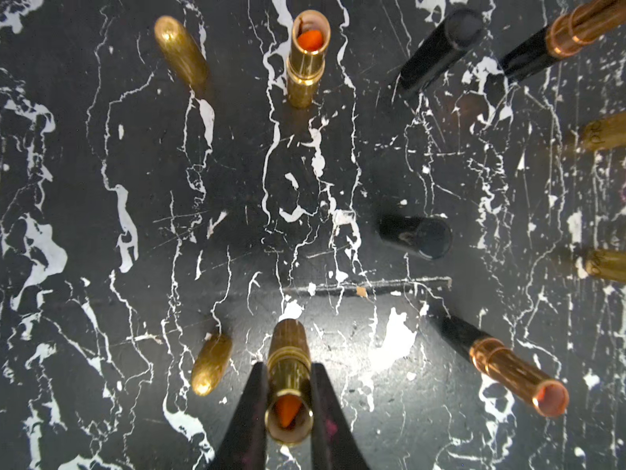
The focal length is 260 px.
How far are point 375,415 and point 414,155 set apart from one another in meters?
0.169

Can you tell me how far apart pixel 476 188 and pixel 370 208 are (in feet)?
0.237

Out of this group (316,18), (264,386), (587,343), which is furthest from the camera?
(587,343)

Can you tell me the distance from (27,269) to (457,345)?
0.904 ft

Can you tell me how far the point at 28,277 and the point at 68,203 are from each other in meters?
0.052

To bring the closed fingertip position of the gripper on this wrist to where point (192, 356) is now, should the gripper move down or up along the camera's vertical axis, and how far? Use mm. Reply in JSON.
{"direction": "down", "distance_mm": 27}

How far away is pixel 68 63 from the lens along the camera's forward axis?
147 mm

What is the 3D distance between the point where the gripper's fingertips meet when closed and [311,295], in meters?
0.082

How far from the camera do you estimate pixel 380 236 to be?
0.585 feet

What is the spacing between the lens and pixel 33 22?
0.142 meters

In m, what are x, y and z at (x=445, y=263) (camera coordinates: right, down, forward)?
(0.088, 0.017, 0.186)

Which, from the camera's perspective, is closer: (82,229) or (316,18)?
(316,18)

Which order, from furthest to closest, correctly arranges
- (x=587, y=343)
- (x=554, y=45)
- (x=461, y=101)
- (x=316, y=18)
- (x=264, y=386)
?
(x=587, y=343)
(x=461, y=101)
(x=554, y=45)
(x=316, y=18)
(x=264, y=386)

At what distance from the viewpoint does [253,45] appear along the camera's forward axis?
159 mm

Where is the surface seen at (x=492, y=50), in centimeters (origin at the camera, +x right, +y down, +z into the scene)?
(11.5, -11.2, 17.7)

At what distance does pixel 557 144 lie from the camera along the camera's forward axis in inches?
7.37

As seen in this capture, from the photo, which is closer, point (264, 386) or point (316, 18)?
point (264, 386)

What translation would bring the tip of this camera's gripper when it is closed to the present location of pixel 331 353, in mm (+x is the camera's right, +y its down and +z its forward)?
(19, 27, 86)

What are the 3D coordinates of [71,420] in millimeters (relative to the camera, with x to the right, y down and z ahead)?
(-162, 116, 165)

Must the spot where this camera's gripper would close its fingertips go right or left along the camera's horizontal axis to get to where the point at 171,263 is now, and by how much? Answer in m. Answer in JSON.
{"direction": "left", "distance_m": 0.085}

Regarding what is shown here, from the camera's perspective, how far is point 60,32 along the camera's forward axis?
5.69 inches

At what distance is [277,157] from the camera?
0.166m

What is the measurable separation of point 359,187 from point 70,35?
19.8 centimetres

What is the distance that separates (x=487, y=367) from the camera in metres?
0.151

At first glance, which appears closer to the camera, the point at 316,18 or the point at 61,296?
the point at 316,18

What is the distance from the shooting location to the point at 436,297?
187mm

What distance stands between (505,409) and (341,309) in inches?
5.43
